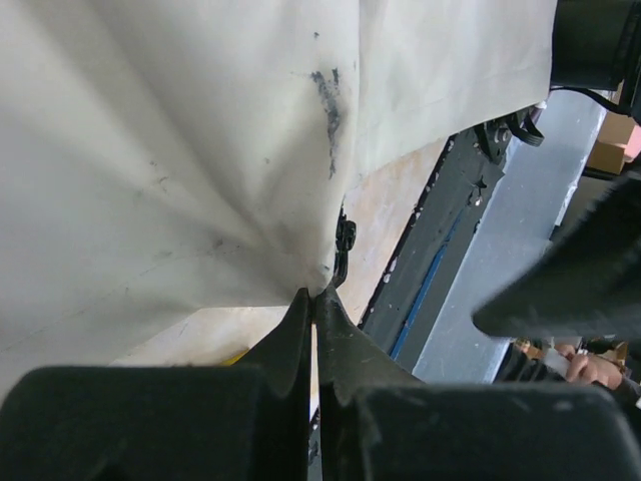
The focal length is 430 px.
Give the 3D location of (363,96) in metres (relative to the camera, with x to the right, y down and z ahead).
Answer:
(0.018, -0.062, 0.187)

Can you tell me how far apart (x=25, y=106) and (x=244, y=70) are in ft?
0.179

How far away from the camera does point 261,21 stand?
11.8 cm

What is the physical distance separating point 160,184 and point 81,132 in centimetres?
2.6

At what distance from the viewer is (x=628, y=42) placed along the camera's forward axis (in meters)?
0.283

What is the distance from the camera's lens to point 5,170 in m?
0.095

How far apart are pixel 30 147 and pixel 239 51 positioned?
2.25 inches

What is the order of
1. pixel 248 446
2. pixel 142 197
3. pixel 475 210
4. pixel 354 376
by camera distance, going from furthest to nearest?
pixel 475 210 > pixel 142 197 > pixel 354 376 > pixel 248 446

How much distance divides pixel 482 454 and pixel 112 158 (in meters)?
0.112

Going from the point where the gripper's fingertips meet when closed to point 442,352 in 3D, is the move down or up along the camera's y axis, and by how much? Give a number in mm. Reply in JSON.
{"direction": "down", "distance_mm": 89}

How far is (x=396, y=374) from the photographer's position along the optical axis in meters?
0.080

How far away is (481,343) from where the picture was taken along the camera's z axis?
1.827ft

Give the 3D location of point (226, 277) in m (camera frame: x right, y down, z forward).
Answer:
(-0.034, 0.013, 0.157)

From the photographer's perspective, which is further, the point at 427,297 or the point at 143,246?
the point at 427,297

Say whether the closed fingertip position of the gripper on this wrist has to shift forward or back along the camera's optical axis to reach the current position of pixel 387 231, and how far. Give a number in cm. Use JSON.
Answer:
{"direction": "forward", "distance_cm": 10.9}

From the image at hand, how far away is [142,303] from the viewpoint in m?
0.135

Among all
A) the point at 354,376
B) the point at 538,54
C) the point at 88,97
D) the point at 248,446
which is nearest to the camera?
the point at 248,446

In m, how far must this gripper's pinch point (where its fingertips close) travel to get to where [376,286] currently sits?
0.126

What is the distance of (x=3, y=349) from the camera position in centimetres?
10.7

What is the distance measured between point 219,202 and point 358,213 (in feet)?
0.321

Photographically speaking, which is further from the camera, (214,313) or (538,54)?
(538,54)

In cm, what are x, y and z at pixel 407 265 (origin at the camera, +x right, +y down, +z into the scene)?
(5.9, 1.7, 29.4)

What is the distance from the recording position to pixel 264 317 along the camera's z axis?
0.622ft

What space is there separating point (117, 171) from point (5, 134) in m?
0.027

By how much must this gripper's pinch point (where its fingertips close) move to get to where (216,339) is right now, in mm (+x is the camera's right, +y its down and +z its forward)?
(-40, 19, 20)

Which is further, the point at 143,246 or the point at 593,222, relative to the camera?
the point at 593,222

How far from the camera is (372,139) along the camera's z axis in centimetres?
20.4
